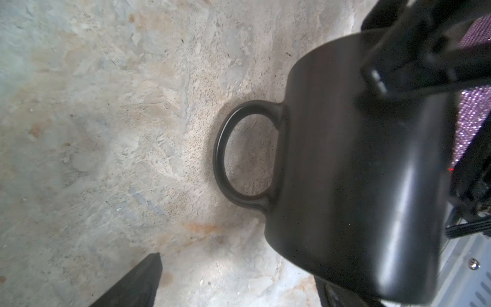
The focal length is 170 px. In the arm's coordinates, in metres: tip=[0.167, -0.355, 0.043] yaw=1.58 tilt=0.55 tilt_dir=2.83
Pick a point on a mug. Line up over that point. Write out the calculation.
Mug: at (352, 203)
Going straight down, the gripper lands at: (230, 236)
Offset right in the image ≈ 0.043 m
Offset up in the image ≈ 0.033 m
Image right, in the arm's axes = (cos(yaw), sin(yaw)) = (cos(1.58), sin(1.58)) = (-0.009, 1.000)
Image up, in the arm's axes = (-sin(yaw), cos(yaw)) = (-1.000, -0.009)
Move = offset right · image right + offset up · image up = 0.043 · (-0.009, 1.000) + 0.033 · (-1.000, -0.009) = (-0.033, 0.043) m
Target = tip + move = (0.167, -0.355) + (-0.033, 0.043) = (0.134, -0.312) m
Distance to move = √((-0.033)² + 0.043²) = 0.054 m
Already lined up (within 0.02 m)? 0.054 ≥ 0.02, so no
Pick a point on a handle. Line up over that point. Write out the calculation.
Handle: at (258, 201)
Going straight down, the gripper lands at: (230, 236)
Offset right in the image ≈ 0.017 m
Offset up in the image ≈ 0.025 m
Image right, in the arm's axes = (cos(yaw), sin(yaw)) = (cos(1.58), sin(1.58)) = (-0.009, 1.000)
Image up, in the arm's axes = (-sin(yaw), cos(yaw)) = (-1.000, -0.009)
Move = offset right · image right + offset up · image up = 0.017 · (-0.009, 1.000) + 0.025 · (-1.000, -0.009) = (-0.025, 0.017) m
Target = tip + move = (0.167, -0.355) + (-0.025, 0.017) = (0.142, -0.338) m
Distance to move = √((-0.025)² + 0.017²) = 0.030 m
Already lined up (within 0.02 m)? 0.030 ≥ 0.02, so no
